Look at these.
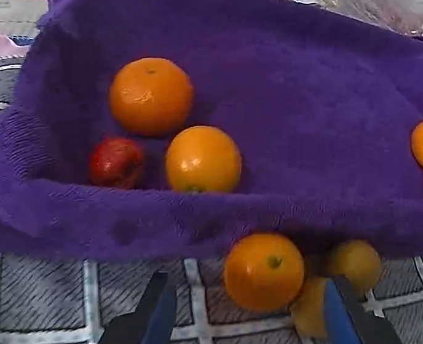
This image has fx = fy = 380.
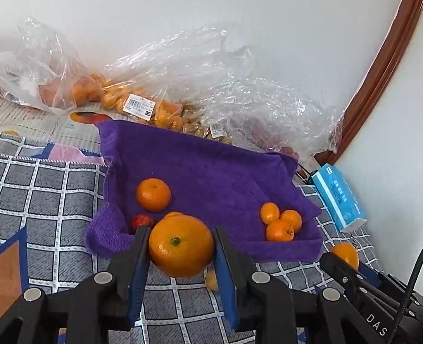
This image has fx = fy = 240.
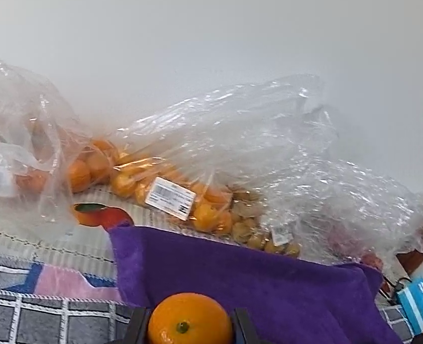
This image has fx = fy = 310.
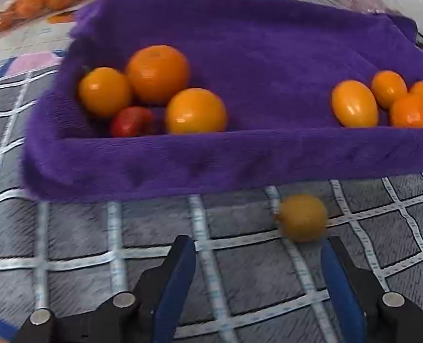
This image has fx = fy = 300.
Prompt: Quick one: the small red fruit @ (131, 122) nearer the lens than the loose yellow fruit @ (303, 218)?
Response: No.

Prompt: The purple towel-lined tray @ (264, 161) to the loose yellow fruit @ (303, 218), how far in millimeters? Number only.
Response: 34

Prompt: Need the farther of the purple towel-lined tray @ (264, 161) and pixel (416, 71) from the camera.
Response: pixel (416, 71)

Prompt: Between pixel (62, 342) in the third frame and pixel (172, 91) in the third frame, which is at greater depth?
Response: pixel (172, 91) in the third frame

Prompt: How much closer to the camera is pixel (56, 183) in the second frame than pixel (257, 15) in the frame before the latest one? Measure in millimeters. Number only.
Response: 137

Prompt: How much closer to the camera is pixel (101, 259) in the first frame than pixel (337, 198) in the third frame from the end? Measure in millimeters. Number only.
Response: 334

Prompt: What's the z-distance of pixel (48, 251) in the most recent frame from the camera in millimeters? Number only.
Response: 126

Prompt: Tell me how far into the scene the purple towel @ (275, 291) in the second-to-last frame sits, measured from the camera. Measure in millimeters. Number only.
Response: 345

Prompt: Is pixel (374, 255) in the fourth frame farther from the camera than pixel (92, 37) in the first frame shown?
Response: No.

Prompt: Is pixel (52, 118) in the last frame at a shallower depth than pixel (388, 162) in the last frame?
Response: Yes.

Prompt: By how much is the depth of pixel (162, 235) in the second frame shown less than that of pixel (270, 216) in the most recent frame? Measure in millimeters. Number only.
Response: 51

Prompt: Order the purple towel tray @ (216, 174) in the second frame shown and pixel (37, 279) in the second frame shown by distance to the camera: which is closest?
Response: pixel (37, 279) in the second frame shown

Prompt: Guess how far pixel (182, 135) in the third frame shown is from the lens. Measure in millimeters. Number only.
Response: 377

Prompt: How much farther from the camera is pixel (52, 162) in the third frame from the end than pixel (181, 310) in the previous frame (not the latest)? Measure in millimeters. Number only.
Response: 167

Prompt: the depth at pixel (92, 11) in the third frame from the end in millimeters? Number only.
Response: 345

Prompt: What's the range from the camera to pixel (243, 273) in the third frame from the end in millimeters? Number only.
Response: 82

